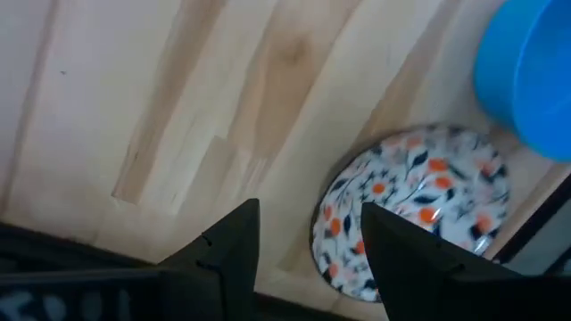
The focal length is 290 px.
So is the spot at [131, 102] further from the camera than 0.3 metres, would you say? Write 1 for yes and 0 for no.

0

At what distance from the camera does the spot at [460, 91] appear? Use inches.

About 7.6 inches

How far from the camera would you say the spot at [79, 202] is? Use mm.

About 186 millimetres

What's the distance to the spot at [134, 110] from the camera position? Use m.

About 0.167 metres

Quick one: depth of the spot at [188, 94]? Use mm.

About 168 millimetres

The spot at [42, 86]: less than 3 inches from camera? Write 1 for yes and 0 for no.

0

